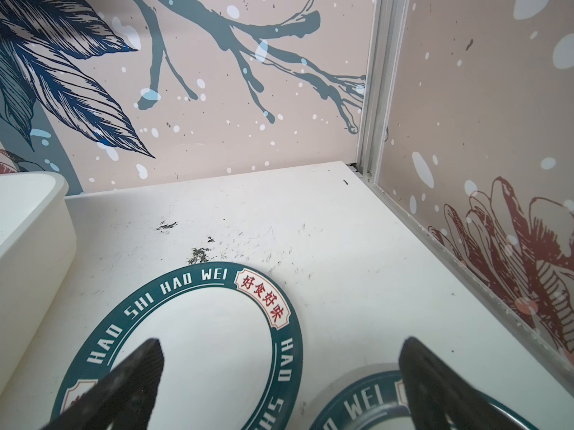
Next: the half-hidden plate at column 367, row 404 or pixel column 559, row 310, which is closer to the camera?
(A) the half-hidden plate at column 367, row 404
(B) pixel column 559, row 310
(A) the half-hidden plate at column 367, row 404
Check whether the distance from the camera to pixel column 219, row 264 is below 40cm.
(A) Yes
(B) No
(A) Yes
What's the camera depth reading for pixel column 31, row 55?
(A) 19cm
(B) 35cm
(B) 35cm
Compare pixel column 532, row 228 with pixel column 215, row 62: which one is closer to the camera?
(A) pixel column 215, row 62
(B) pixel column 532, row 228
(B) pixel column 532, row 228
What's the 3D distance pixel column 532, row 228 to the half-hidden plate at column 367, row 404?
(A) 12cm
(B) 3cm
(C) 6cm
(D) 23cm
(D) 23cm
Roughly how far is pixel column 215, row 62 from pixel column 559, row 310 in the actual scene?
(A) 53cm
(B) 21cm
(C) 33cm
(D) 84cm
(A) 53cm
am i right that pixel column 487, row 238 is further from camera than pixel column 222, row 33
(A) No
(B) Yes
(A) No
